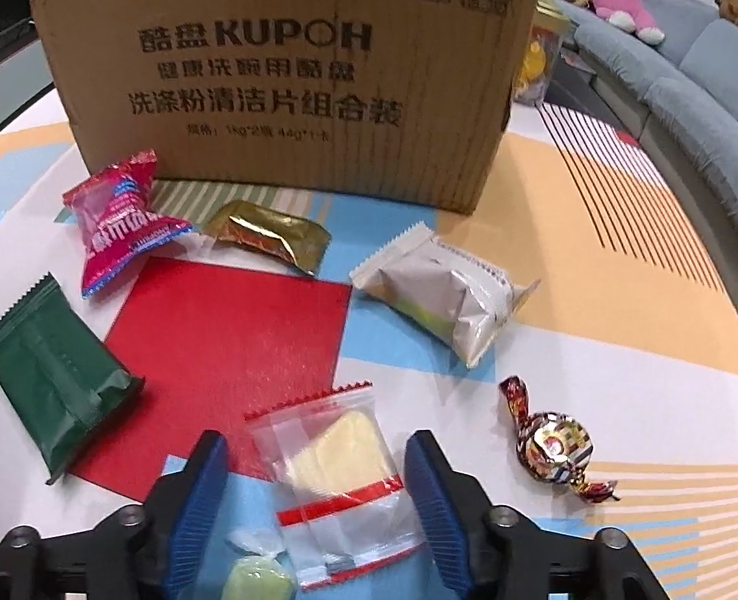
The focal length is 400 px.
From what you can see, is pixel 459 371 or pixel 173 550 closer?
pixel 173 550

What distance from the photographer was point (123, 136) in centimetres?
17.7

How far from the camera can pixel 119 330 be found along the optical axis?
144mm

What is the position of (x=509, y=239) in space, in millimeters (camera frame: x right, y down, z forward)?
(75, -33, 203)

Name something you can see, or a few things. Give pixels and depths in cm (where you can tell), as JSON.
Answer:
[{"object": "clear zip bag", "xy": [339, 467]}, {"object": "small green sweet", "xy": [252, 596], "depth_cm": 8.5}, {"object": "pink packet", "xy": [119, 221], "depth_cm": 14.7}, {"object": "foil-twisted chocolate", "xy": [553, 444], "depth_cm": 11.7}, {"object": "sofa", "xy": [734, 98]}, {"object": "silver-white pouch", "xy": [446, 295], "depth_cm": 14.1}]

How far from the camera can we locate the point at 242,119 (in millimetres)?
171

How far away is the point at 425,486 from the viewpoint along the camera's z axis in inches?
3.86

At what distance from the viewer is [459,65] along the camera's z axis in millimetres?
140

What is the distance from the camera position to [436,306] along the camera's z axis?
145 mm

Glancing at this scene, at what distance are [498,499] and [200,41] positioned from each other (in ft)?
0.704

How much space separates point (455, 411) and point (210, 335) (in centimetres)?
9.8

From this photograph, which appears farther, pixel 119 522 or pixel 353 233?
pixel 353 233

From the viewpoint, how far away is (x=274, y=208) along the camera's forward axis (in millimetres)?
197

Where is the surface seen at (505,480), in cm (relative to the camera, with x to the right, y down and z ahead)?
(5.0, 6.2, 12.5)

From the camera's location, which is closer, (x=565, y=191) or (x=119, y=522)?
(x=119, y=522)

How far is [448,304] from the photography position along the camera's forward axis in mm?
141

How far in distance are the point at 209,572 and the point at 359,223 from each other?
0.163m

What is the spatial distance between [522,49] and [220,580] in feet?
0.716
